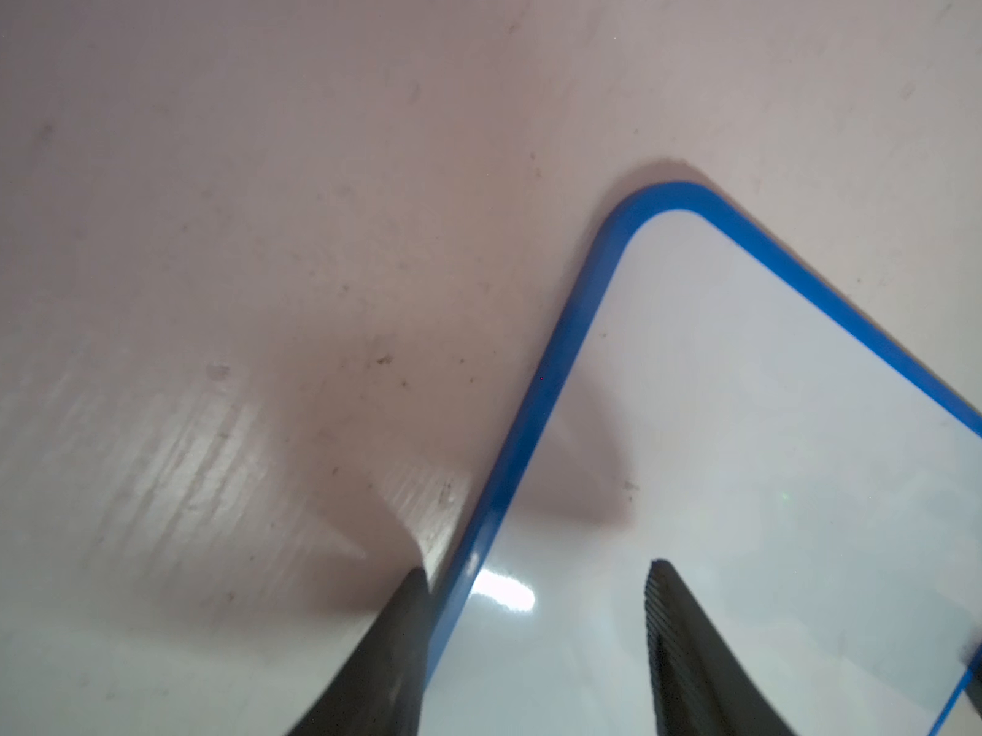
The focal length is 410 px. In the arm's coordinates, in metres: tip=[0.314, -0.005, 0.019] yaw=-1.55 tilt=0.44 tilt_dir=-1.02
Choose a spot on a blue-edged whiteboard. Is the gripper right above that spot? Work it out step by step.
Blue-edged whiteboard: at (733, 435)
Where the gripper would land: (511, 571)
Gap right in the picture ≈ 0.067 m
Gap up in the picture ≈ 0.024 m
Picture right, in the arm's axes = (cos(yaw), sin(yaw)) = (cos(-1.55), sin(-1.55)) = (0.021, -1.000)
Picture up, in the arm's axes = (-sin(yaw), cos(yaw)) = (1.000, 0.021)
Move = gap right * picture right + gap up * picture up = 0.067 * (0.021, -1.000) + 0.024 * (1.000, 0.021) = (0.025, -0.066) m
New position = tip + move = (0.314, -0.005) + (0.025, -0.066) = (0.339, -0.071) m
Length of the move = sqrt(0.025^2 + (-0.066)^2) = 0.071 m
Lined up (within 0.02 m)? 0.071 >= 0.02, so no
